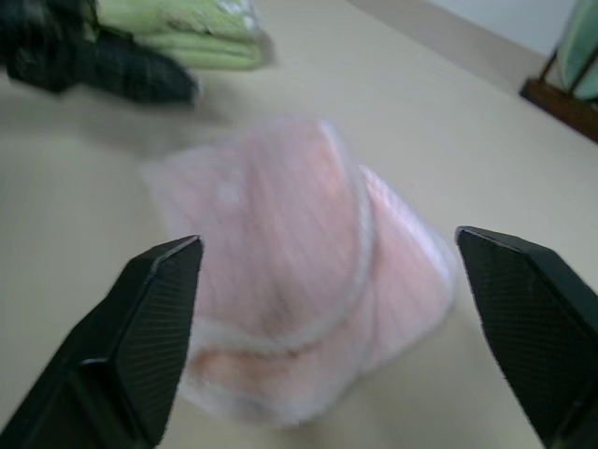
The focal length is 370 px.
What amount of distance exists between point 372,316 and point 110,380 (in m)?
0.144

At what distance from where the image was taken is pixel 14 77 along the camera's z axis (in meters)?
0.208

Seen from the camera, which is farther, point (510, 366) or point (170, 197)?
point (170, 197)

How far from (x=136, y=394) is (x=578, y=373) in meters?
0.074

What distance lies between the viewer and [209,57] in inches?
14.11

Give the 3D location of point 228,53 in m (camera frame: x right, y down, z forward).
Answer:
(-0.066, -0.169, 0.363)

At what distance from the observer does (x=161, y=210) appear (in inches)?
8.50

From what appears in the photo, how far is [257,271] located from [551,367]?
0.469 ft

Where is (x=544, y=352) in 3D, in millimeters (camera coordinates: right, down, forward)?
(46, 24, 67)

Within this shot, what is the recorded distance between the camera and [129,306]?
64 millimetres

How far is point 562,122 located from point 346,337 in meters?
0.382

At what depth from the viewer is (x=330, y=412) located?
5.79 inches

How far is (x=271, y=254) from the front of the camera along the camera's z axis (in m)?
0.202

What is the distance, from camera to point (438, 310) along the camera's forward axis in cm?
19.0

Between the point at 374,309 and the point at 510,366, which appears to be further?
the point at 374,309

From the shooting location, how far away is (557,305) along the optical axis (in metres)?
0.064

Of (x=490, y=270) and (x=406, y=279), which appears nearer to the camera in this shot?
(x=490, y=270)
